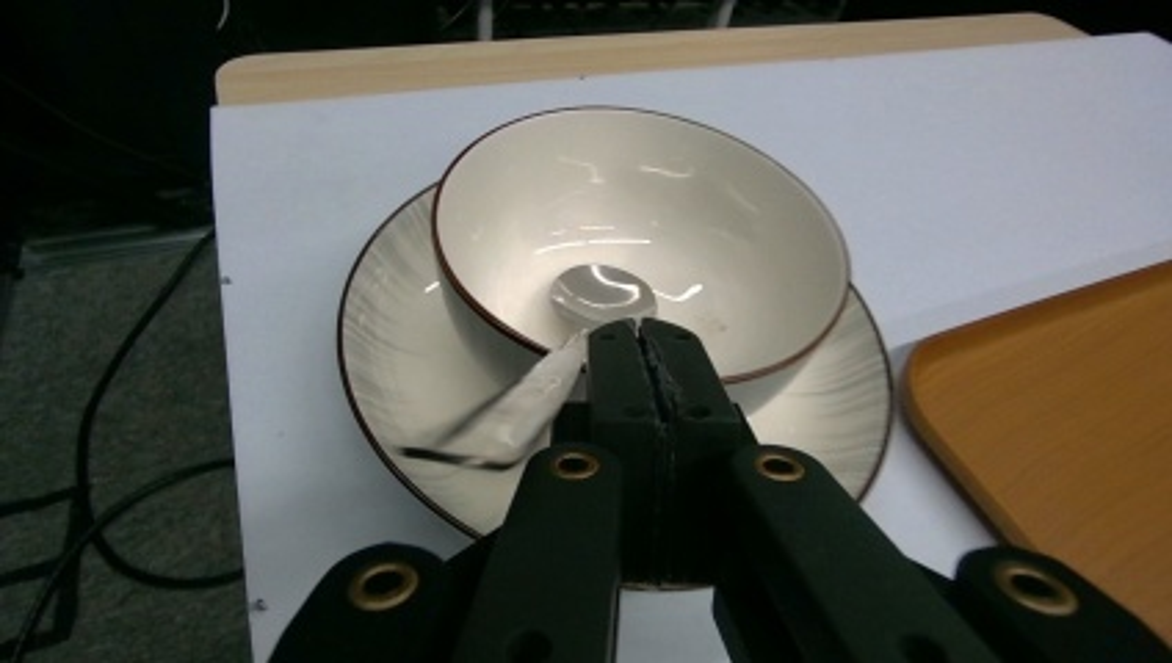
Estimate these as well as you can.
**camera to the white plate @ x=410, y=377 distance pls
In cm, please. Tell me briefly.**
The depth at the white plate @ x=410, y=377 is 19.4 centimeters.

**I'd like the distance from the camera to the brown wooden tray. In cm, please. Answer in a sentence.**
The z-distance from the camera to the brown wooden tray is 23.8 centimeters.

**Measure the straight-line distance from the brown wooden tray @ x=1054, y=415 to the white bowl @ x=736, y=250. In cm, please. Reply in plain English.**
Straight-line distance, the brown wooden tray @ x=1054, y=415 to the white bowl @ x=736, y=250: 15.3 centimeters.

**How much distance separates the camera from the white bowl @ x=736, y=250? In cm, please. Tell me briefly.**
The depth at the white bowl @ x=736, y=250 is 20.4 centimeters.

